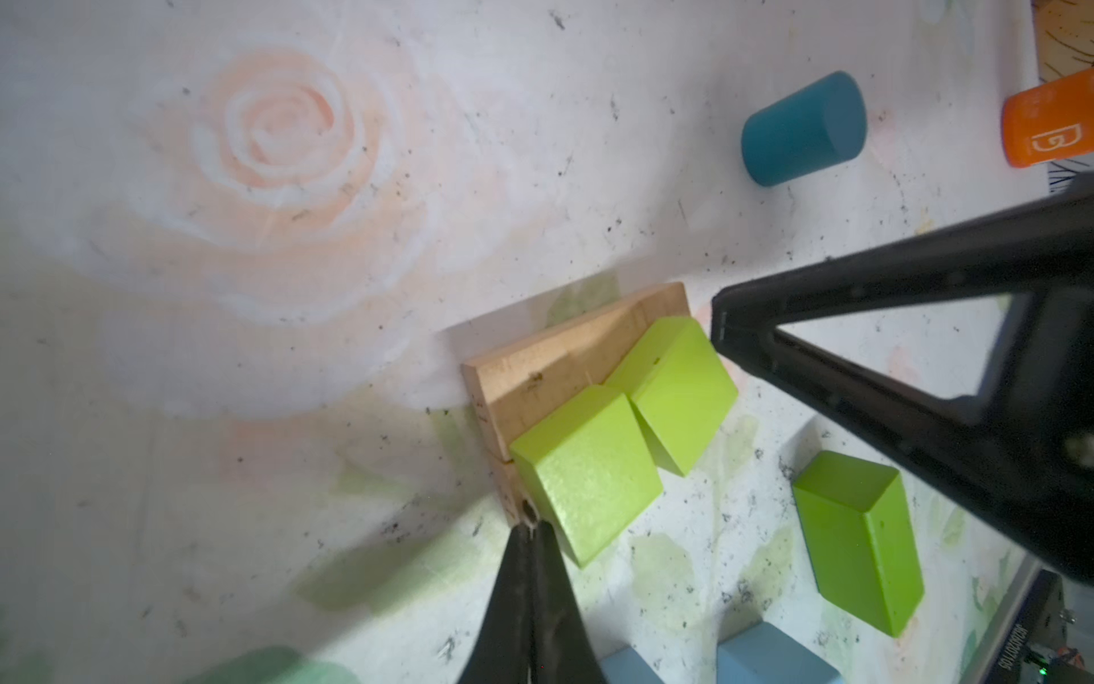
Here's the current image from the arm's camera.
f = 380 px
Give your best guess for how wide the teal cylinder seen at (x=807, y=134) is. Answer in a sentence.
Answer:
The width across the teal cylinder seen at (x=807, y=134) works out to 2.8 cm.
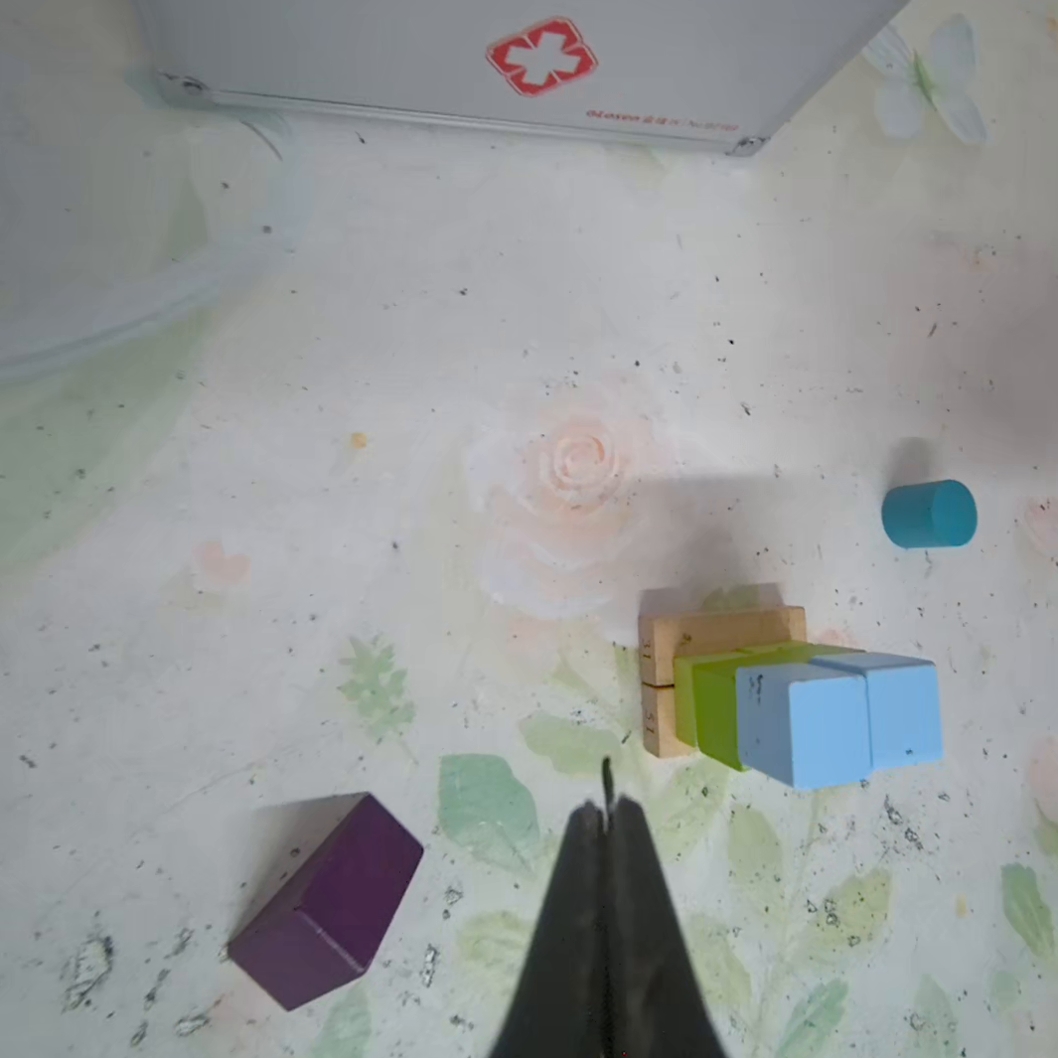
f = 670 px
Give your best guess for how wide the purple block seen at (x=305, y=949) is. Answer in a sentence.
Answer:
The width across the purple block seen at (x=305, y=949) works out to 3.3 cm.
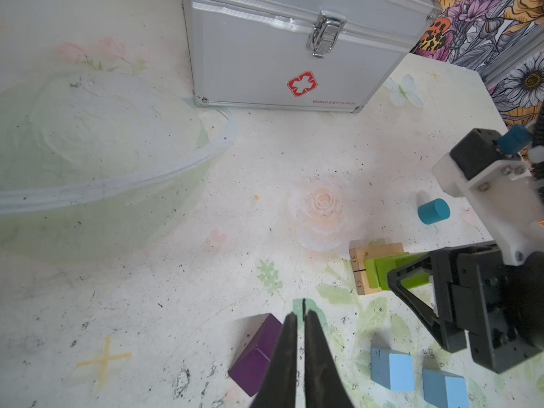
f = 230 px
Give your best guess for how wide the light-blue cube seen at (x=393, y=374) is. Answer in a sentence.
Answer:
The width across the light-blue cube seen at (x=393, y=374) works out to 4.2 cm.
